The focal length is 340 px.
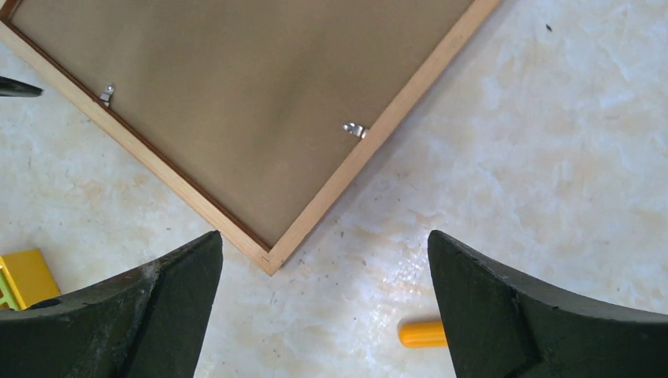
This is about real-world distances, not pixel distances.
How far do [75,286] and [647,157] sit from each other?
1.590 ft

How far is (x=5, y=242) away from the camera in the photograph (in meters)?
0.316

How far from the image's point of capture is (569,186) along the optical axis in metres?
0.254

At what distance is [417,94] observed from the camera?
0.257m

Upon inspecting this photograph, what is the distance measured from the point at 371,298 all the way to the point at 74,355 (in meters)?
0.235

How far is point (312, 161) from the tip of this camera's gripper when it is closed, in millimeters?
135

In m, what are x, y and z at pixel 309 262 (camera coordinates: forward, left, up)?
(0.281, 0.020, -0.059)

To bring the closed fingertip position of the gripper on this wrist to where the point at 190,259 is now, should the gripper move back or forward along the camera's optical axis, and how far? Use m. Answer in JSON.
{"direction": "back", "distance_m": 0.037}

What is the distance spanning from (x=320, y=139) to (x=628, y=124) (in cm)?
22.9

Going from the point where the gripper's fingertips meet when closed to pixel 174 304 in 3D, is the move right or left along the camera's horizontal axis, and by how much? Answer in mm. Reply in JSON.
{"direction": "left", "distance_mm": 44}

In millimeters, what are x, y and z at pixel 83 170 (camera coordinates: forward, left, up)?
(303, 225, 19)

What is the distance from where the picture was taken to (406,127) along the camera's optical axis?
266 mm

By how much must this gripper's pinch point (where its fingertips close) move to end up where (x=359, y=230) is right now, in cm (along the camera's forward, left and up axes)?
(12.6, -2.4, -1.1)

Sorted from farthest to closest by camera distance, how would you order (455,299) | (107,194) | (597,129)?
(107,194) → (597,129) → (455,299)

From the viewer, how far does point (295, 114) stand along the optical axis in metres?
0.275

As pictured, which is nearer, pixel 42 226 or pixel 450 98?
pixel 450 98

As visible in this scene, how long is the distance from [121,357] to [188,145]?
23.9cm

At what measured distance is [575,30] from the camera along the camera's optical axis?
0.814 ft

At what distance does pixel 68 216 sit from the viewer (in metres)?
0.307

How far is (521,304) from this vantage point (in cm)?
7.7

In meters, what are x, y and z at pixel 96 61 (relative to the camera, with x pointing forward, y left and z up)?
(0.295, 0.209, 0.114)

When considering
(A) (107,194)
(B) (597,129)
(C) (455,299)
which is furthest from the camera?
(A) (107,194)

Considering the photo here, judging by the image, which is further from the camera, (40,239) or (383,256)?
(40,239)

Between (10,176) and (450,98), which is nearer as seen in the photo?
(450,98)

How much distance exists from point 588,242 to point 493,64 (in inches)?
6.00

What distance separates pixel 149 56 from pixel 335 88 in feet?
0.535

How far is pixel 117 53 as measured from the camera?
0.292m
